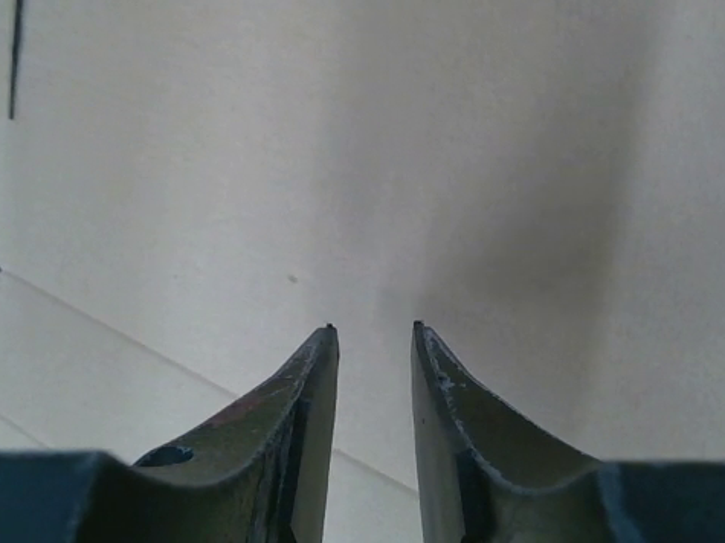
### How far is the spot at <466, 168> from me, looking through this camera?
Approx. 15.3 cm.

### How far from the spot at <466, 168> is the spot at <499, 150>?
Approx. 1.0 cm.

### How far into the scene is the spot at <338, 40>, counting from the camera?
Approx. 16.2 cm.

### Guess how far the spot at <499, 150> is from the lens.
Approx. 14.8 cm.

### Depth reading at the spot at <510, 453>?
Approx. 7.5 cm.

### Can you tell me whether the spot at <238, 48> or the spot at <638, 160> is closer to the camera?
The spot at <638, 160>.

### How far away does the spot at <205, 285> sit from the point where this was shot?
Approx. 19.8 cm.

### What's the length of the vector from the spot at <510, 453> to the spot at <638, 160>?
Approx. 8.9 cm.

